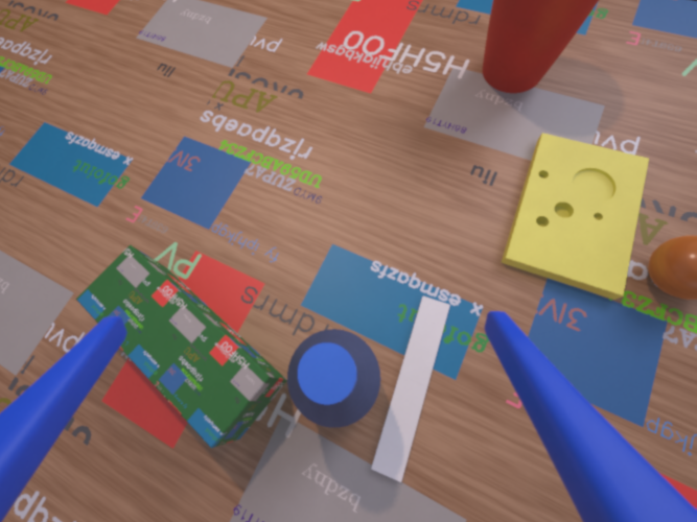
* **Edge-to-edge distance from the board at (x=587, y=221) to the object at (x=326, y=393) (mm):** 135
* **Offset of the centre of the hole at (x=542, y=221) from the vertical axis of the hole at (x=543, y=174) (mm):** 45
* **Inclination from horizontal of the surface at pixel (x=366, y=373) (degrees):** 57
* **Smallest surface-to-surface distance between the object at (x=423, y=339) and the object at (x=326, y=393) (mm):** 11
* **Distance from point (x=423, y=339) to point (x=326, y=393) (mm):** 135
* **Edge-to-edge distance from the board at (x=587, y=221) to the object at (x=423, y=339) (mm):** 58
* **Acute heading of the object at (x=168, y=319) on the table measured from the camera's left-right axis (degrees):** 39
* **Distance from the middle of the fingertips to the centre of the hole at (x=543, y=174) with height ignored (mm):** 236
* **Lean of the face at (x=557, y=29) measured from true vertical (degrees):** 5
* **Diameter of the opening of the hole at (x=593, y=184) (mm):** 33
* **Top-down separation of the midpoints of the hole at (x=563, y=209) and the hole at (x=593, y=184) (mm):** 35
